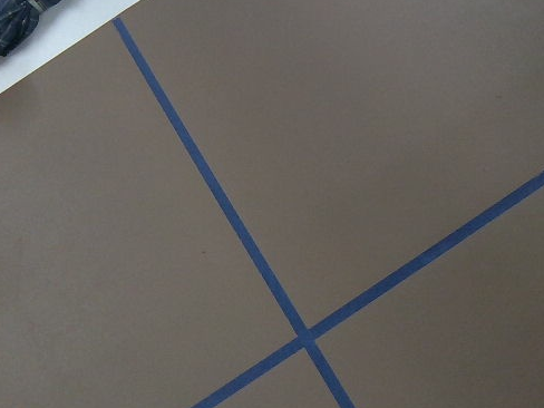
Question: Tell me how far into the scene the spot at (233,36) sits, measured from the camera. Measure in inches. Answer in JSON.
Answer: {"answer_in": 20.9}

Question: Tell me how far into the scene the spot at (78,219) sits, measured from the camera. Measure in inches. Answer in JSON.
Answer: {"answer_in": 20.2}

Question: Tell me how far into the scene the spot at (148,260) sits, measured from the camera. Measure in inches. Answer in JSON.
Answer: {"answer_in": 19.1}

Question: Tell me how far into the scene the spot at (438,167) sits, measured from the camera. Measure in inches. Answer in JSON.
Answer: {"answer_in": 17.5}

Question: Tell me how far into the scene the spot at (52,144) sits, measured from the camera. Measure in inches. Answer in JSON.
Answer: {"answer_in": 21.5}

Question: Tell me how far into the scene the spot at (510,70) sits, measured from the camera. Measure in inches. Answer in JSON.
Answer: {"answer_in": 17.8}

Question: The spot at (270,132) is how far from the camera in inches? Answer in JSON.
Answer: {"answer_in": 19.3}

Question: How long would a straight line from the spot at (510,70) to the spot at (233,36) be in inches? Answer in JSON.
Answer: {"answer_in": 10.7}

